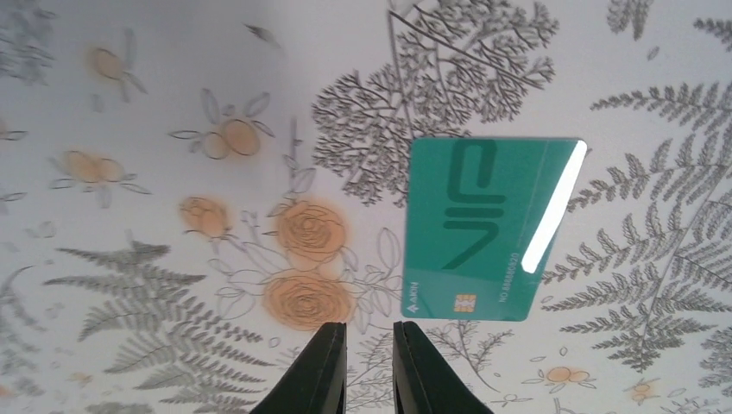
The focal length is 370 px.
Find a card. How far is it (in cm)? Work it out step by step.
Location: (491, 185)
Endpoints: (407, 223), (556, 231)
Size in pixels = sqrt((556 - 407)^2 + (231 - 223)^2) = 149 px
Actual size: about 5.4 cm
Distance = focal length * actual size / size in pixels = 370 * 5.4 / 149 = 13.4 cm
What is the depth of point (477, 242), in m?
0.138
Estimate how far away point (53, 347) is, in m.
0.194
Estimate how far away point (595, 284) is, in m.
0.147
